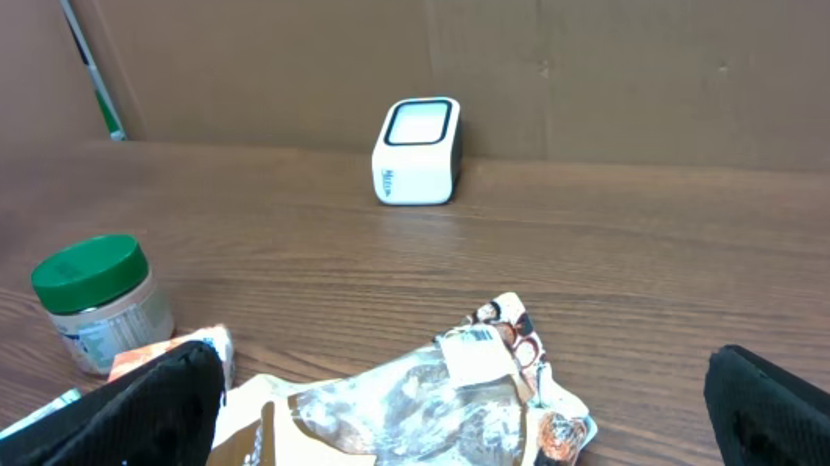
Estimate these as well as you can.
the green-lidded jar offset left or right - left: 25 cm
